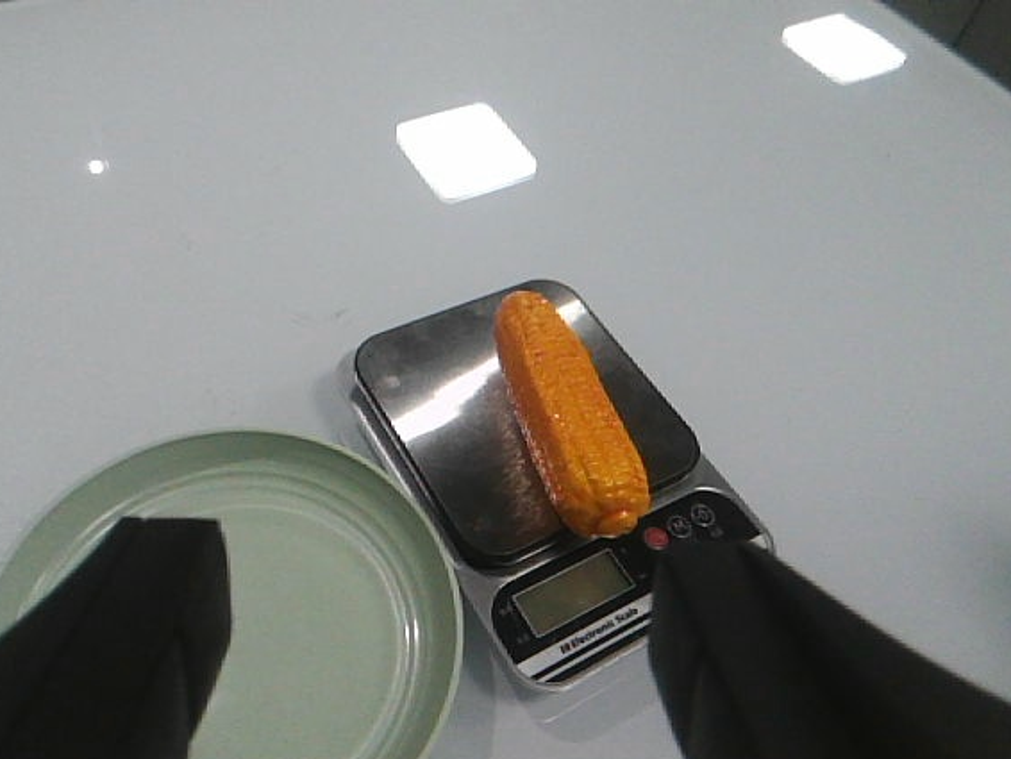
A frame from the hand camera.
| camera depth of the corn | 37.7 centimetres |
| the corn est. width | 4.1 centimetres |
| the scale depth estimate | 39.0 centimetres |
| depth reading for the plate | 36.7 centimetres |
